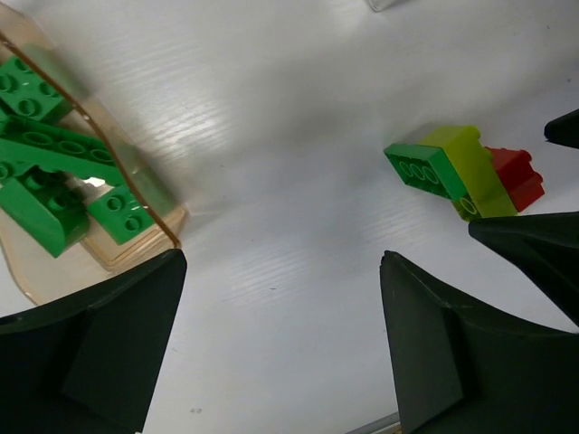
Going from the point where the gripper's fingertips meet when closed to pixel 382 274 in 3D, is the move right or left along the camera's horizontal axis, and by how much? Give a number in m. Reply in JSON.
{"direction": "right", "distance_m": 0.043}

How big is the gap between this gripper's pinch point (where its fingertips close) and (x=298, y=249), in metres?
0.113

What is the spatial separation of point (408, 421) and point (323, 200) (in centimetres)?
16.6

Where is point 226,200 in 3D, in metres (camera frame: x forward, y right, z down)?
(0.246, -0.043, -0.014)

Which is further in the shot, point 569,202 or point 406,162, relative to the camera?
point 569,202

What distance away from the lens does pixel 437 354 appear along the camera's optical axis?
0.083m

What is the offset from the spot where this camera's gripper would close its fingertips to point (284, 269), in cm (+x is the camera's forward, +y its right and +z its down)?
(11.6, 0.2, 2.0)

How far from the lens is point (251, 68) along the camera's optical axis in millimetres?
226

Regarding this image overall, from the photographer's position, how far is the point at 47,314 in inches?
3.19

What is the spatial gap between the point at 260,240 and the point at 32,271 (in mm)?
157

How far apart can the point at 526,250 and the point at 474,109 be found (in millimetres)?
130

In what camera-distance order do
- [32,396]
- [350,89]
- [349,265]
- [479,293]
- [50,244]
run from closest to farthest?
[32,396] → [50,244] → [350,89] → [349,265] → [479,293]

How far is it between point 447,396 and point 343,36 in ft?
0.715

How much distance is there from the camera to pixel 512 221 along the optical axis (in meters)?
0.165

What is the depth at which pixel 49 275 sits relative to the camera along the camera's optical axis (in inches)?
9.58

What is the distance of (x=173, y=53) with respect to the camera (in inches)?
8.58

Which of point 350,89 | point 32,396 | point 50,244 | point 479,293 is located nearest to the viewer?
point 32,396

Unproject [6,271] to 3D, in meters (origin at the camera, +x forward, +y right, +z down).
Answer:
(0.239, -0.192, 0.035)

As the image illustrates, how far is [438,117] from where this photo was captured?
25.0 cm

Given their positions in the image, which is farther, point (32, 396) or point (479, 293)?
point (479, 293)

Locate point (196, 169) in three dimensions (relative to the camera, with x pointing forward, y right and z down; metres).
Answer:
(0.238, -0.062, -0.034)

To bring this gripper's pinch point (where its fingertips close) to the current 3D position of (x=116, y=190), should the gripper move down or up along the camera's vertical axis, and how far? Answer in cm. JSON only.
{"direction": "up", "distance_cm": 3.5}

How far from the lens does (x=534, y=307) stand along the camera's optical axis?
305 millimetres

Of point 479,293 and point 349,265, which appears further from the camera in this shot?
point 479,293

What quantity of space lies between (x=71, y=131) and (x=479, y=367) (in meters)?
0.230

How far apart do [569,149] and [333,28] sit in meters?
0.204

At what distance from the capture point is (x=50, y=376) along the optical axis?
7.1 centimetres
